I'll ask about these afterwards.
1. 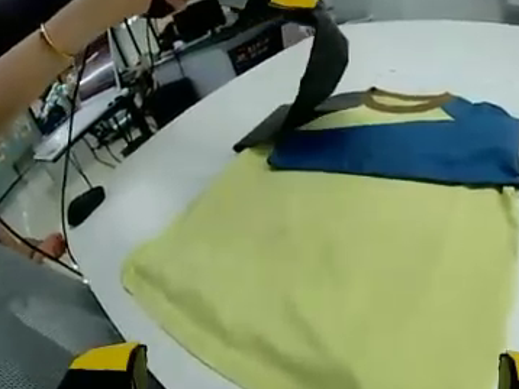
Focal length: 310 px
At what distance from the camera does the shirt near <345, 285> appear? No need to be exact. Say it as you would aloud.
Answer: twenty-one centimetres
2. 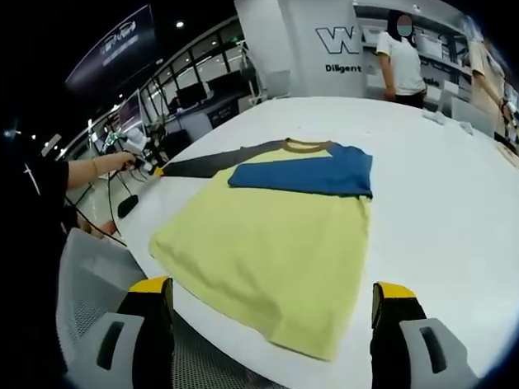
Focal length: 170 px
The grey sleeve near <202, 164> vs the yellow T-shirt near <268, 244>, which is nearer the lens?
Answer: the yellow T-shirt
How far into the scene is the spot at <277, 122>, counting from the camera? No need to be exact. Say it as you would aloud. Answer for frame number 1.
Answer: forty-seven centimetres
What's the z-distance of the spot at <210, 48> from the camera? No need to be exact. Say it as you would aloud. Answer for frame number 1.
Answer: two hundred fifteen centimetres
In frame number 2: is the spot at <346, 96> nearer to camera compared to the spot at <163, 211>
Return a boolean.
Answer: false
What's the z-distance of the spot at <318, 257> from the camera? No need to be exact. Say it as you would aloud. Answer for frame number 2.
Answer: twenty centimetres
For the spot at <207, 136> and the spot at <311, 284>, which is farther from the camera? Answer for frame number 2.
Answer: the spot at <207, 136>
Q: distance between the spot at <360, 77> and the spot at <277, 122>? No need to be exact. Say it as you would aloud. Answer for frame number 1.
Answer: twenty centimetres
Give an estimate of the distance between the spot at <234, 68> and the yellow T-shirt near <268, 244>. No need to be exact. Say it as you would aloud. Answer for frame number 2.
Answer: three hundred ninety-two centimetres
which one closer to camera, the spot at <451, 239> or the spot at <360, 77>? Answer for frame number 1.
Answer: the spot at <451, 239>
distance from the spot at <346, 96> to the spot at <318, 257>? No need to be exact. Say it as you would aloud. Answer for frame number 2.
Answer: two hundred sixty-eight centimetres
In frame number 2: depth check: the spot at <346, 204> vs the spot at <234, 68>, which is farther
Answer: the spot at <234, 68>
